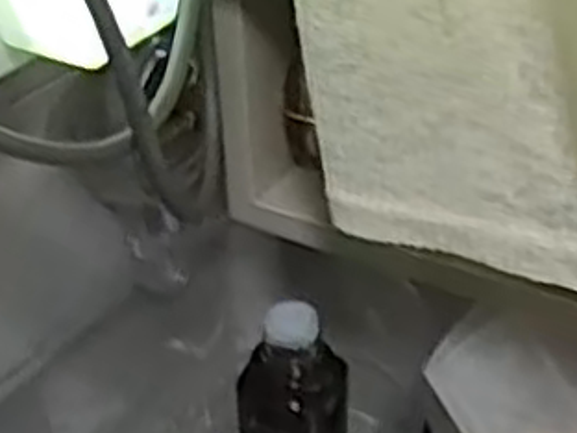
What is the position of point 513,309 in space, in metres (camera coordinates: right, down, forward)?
(0.105, 0.044, 0.551)

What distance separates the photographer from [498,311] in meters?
0.557

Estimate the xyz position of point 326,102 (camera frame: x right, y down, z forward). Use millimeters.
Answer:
(14, -43, 448)

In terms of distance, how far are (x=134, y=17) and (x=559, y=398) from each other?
274mm

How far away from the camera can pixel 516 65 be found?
40.5 cm

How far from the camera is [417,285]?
57.1cm

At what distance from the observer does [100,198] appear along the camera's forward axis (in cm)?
52.4

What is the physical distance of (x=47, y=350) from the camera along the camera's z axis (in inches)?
20.48

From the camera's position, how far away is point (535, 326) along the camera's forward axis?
0.545 meters

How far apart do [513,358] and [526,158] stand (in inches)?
6.20

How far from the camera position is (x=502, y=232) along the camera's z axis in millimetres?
432

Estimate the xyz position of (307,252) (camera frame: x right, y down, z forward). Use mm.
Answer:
(9, 18, 572)

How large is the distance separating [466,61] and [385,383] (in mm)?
218

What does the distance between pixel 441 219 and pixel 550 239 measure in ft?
0.136

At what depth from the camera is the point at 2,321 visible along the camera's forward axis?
48.6cm

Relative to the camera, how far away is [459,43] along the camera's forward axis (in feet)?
1.339
